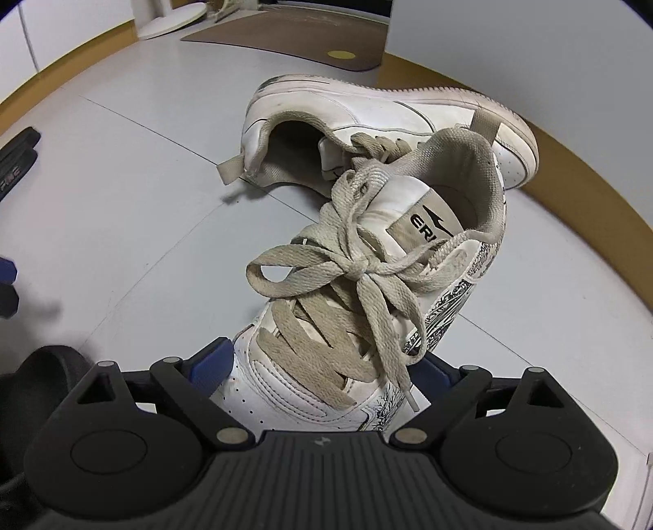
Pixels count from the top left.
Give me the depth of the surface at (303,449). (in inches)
2.1 in
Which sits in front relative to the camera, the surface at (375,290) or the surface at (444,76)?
the surface at (375,290)
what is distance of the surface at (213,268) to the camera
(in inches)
9.7 in
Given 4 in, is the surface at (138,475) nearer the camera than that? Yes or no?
yes
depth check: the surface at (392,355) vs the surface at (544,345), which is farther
the surface at (544,345)
